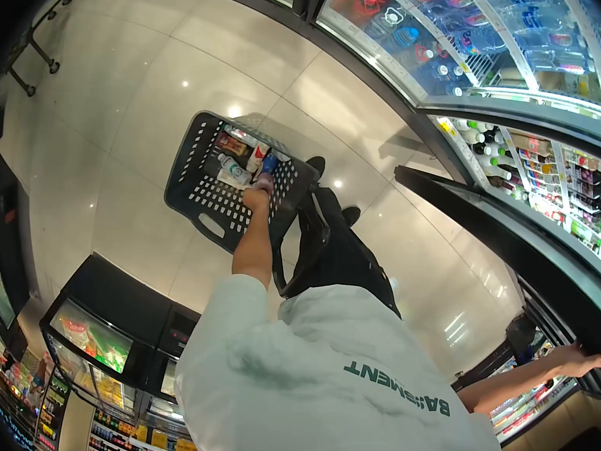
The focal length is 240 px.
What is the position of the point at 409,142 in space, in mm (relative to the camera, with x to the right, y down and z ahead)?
(717, -570, 1396)

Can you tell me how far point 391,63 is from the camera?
0.758 meters

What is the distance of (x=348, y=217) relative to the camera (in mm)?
1551

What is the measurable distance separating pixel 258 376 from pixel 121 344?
6.730 feet

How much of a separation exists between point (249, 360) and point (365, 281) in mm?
438

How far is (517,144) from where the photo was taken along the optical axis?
2.194ft

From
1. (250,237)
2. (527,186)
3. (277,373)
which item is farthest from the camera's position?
(527,186)

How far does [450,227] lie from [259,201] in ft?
5.641

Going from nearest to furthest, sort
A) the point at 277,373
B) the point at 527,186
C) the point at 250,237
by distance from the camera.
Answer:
the point at 277,373 → the point at 250,237 → the point at 527,186

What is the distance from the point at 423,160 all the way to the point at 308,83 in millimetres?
915

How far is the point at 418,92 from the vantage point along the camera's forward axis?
82.2cm

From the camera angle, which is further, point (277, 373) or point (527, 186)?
point (527, 186)

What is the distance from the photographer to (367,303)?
44.2 centimetres

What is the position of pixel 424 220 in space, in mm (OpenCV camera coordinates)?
(933, -49, 1618)

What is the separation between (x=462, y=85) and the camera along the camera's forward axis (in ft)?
2.329

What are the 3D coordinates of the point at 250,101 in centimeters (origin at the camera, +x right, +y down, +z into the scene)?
(-28.9, -70.4, 118.6)

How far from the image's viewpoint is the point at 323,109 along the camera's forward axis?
3.980 ft

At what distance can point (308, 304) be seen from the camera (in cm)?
47.9

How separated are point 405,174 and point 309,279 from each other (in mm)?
793

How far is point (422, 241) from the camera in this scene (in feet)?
5.734

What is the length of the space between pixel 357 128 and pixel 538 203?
3.882ft

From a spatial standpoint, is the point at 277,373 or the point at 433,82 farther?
the point at 433,82
